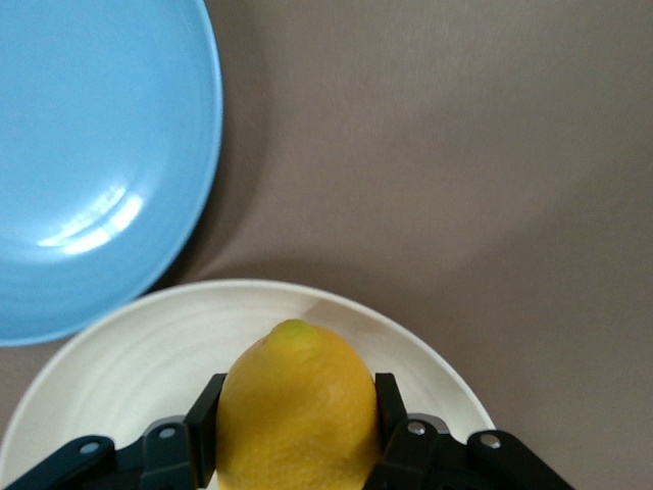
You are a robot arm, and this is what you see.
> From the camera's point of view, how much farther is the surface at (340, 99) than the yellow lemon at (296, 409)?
5.1 cm behind.
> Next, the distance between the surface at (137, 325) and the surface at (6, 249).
The distance is about 7.1 cm.
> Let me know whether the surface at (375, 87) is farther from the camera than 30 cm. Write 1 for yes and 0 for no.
0
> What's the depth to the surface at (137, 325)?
It's about 16.2 cm away.
